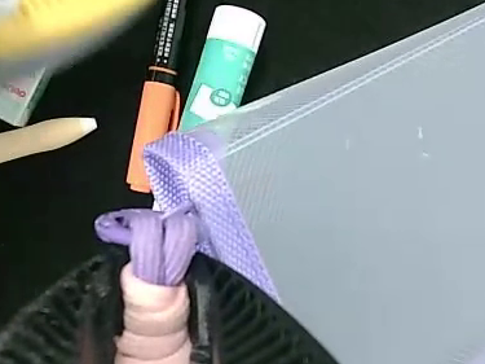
1. Stitching this image onto the left end of a panorama, would the eraser at [9, 101] sit nearer the stitch line than the far edge?
No
2. Between the glue stick at [237, 27] and the orange pen at [159, 112], which would max() with key set to pixel x return, the glue stick at [237, 27] or the orange pen at [159, 112]?
The glue stick
3. Would the left-right distance between the eraser at [9, 101] and the orange pen at [159, 112] start shrinking if the eraser at [9, 101] rolled toward the left of the picture?
No
